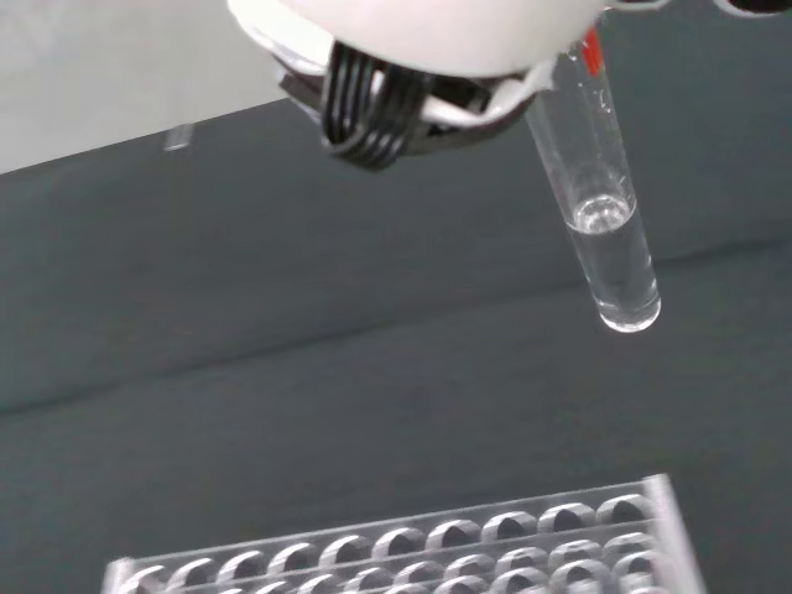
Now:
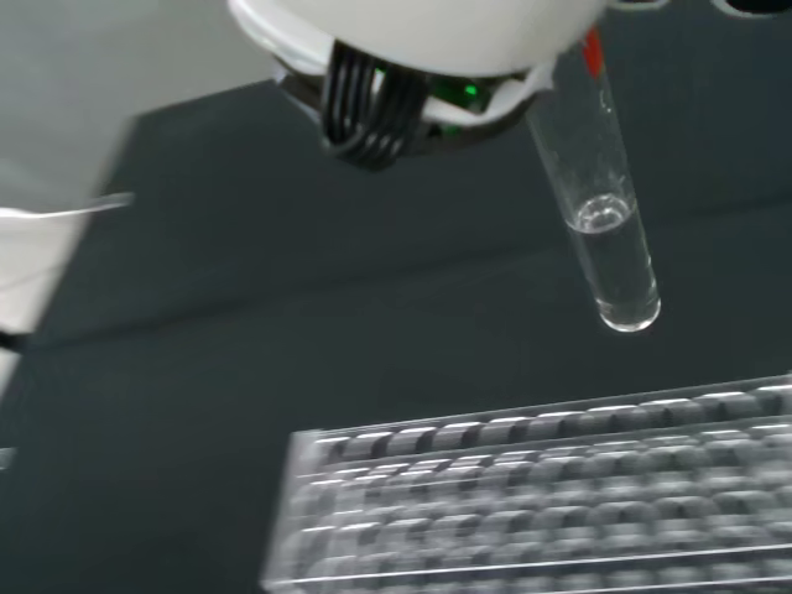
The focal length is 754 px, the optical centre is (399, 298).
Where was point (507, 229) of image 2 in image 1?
[364, 306]
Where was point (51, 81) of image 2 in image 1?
out of view
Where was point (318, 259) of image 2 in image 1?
[163, 341]
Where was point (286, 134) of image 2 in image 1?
[142, 201]
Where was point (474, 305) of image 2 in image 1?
[325, 392]
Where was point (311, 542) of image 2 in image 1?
out of view
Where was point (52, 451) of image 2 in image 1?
out of view
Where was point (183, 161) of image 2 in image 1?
[29, 231]
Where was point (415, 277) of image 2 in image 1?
[265, 362]
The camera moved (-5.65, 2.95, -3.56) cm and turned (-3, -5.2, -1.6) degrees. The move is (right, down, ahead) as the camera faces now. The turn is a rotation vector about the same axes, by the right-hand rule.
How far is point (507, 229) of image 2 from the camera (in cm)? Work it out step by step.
In image 1: (364, 306)
Lens distortion: small
Without the rotation = (364, 306) rotated by (3, 5.2, 1.6) degrees = (433, 266)
Disparity in x = 433 - 507 = -74 px
Pixels from centre = 433 - 399 = 34 px
Depth = (focal length * move right - pixels from centre * move ahead) / disparity = (754 * (-5.65) - 34 * (-3.56)) / (-74) = (-4260.1 - (-121.04)) / (-74) = -4139.06 / (-74) = 55.9 cm
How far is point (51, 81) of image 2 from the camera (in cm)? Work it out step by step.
In image 1: out of view, so can't triangulate
Estimated depth ~ 89.8 cm
